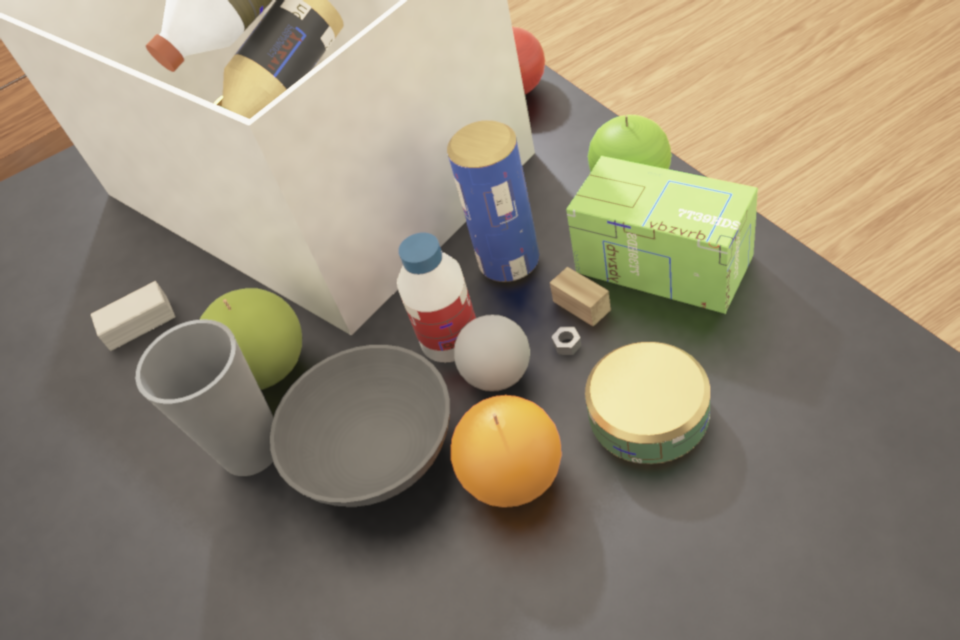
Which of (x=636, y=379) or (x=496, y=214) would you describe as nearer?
(x=636, y=379)

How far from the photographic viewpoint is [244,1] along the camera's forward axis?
0.727 m

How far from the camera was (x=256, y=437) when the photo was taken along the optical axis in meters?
0.623

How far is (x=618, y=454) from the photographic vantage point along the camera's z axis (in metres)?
0.592

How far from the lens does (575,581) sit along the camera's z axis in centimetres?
54.8

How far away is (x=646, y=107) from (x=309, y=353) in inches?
68.44

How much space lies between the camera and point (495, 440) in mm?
548

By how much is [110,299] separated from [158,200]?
10.4cm

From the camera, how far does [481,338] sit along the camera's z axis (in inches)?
24.36

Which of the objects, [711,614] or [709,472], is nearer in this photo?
[711,614]

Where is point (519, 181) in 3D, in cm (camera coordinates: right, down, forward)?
(3.0, -10.6, 65.5)

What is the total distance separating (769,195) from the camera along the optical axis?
1962mm

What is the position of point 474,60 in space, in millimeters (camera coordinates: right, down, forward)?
(-5, -213, 704)

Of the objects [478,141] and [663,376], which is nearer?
[663,376]

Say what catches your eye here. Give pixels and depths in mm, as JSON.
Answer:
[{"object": "block", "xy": [580, 296], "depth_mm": 670}, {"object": "ball", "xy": [492, 352], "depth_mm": 615}]

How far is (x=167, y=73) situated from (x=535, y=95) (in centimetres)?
39.1

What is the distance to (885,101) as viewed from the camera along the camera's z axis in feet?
6.850

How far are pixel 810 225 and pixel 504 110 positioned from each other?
1.320 m
